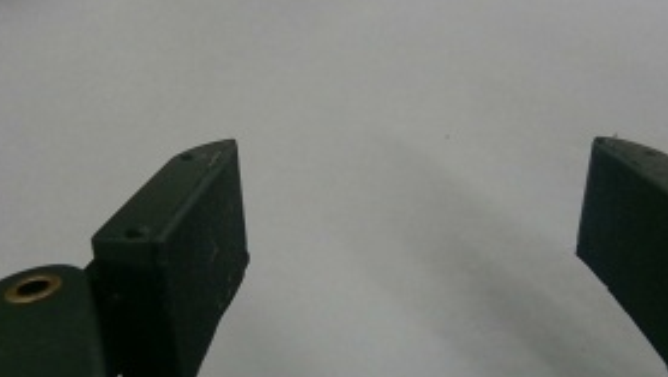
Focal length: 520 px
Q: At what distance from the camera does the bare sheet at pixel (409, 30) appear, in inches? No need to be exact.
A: 8 in or so.
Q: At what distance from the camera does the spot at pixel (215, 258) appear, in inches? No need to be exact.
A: 4 in or so.
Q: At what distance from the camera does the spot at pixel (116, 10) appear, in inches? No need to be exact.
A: 11 in or so.
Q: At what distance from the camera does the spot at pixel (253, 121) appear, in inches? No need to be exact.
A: 8 in or so.
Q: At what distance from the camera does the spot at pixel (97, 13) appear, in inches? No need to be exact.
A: 11 in or so.
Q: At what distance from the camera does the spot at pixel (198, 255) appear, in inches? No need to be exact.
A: 3 in or so.
